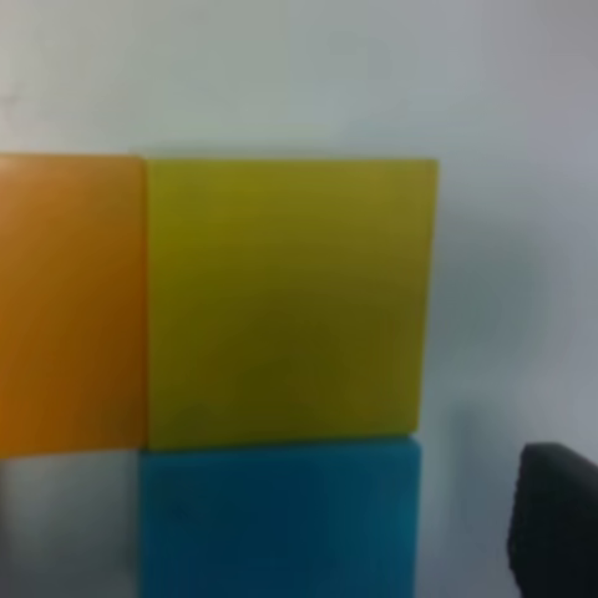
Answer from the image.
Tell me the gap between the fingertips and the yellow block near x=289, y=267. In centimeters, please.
3.9 centimetres
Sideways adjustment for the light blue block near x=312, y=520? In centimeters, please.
1.2 centimetres right
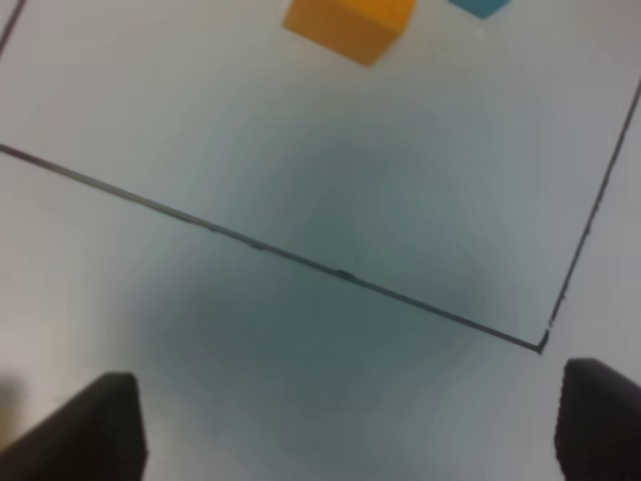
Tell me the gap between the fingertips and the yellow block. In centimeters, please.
14.6 centimetres
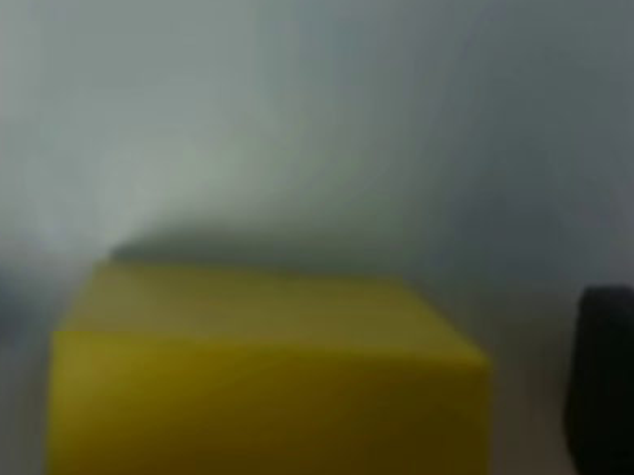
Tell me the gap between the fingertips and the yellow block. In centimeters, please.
2.7 centimetres
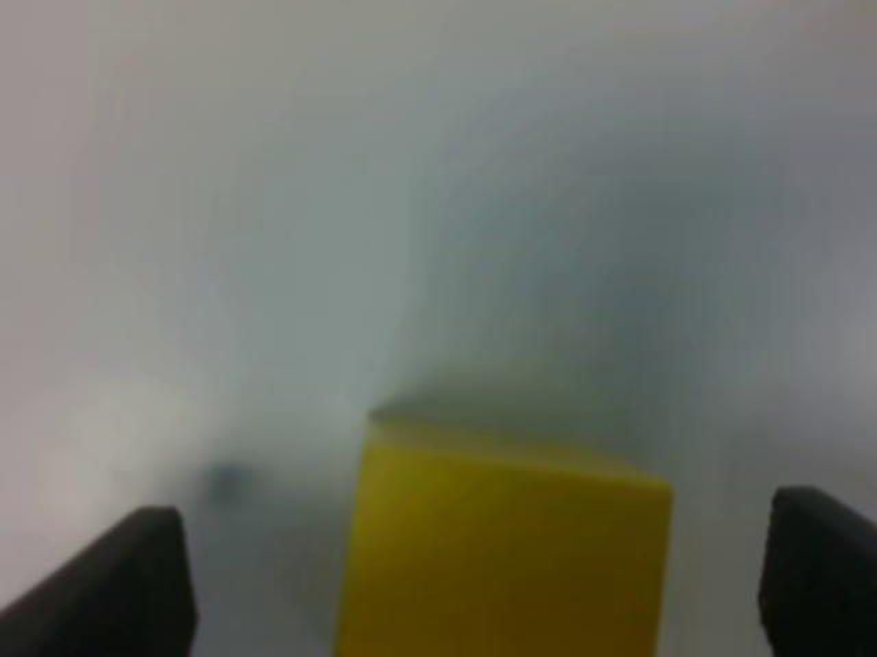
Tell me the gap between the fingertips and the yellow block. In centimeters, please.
1.8 centimetres
